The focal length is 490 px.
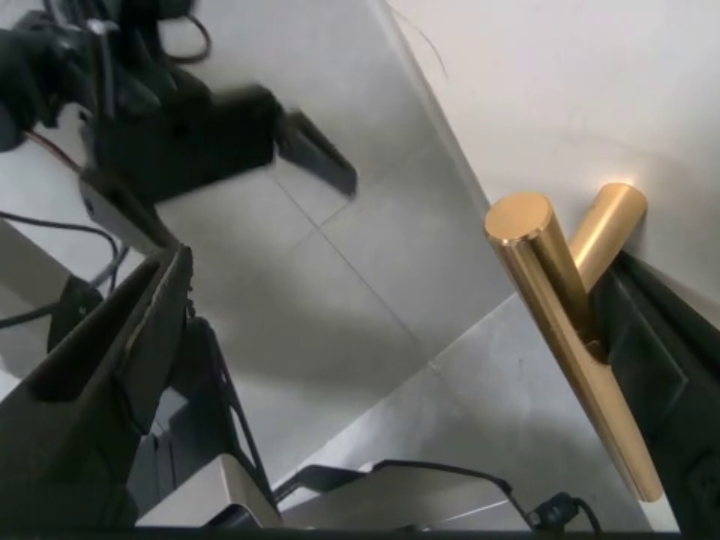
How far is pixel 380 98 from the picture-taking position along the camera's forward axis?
560 millimetres

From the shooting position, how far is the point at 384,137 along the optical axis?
582 millimetres

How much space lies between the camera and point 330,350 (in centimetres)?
76.2

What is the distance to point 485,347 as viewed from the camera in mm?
860

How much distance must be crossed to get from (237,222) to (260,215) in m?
0.03

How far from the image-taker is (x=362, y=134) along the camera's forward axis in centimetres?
57.4

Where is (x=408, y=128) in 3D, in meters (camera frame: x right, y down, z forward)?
(0.058, -0.168, 0.583)

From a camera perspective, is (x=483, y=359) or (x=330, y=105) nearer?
(x=330, y=105)

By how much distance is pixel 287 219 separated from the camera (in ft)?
2.01

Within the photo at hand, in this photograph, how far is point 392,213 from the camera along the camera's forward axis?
0.65 m

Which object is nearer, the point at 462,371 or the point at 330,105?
the point at 330,105

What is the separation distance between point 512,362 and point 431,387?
0.481 feet

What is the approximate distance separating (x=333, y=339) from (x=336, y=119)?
0.34m

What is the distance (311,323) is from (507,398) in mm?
345

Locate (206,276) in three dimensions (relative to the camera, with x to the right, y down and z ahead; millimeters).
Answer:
(-198, 9, 633)

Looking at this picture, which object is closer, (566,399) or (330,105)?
(330,105)

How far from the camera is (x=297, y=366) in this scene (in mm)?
767

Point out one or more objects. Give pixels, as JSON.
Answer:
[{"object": "handle", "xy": [573, 345]}]
